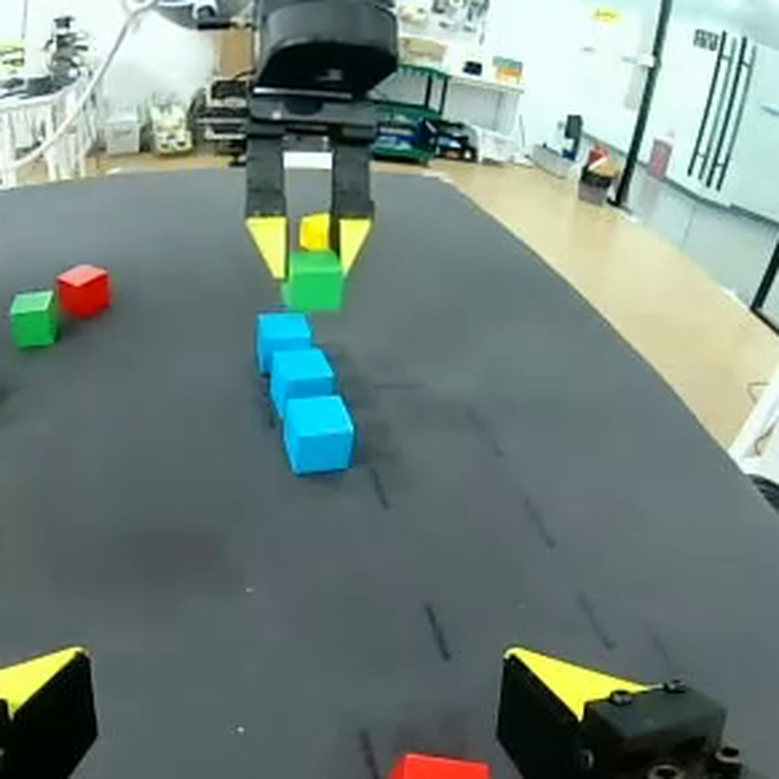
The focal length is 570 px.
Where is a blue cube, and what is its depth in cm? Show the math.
Position in the image: (314, 426)
Edge pixels: (319, 397), (319, 472)
Apparent size = 472 - 397 = 75 px
Actual size: about 4.0 cm
Depth = focal length * actual size / apparent size = 570 * 4.0 / 75 = 30.4 cm
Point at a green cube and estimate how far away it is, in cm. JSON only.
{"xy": [314, 271], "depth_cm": 30.4}
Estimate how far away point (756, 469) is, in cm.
125.5
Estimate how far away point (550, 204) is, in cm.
334.2
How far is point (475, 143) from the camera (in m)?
3.903
